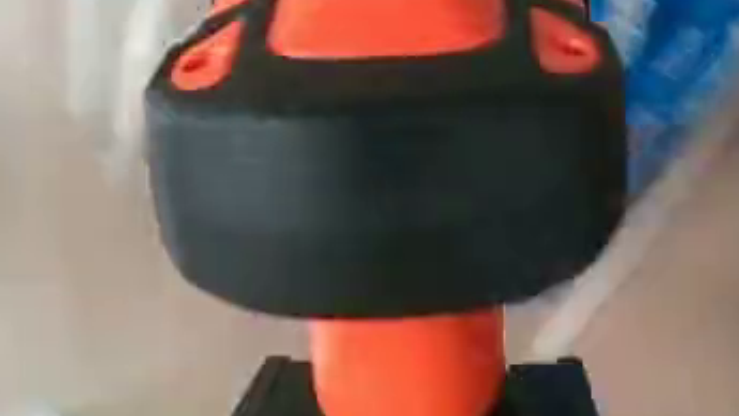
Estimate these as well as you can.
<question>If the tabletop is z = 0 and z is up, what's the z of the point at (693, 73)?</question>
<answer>~5.1 centimetres</answer>
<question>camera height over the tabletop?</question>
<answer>~28.8 centimetres</answer>
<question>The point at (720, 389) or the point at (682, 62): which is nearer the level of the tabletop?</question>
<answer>the point at (720, 389)</answer>
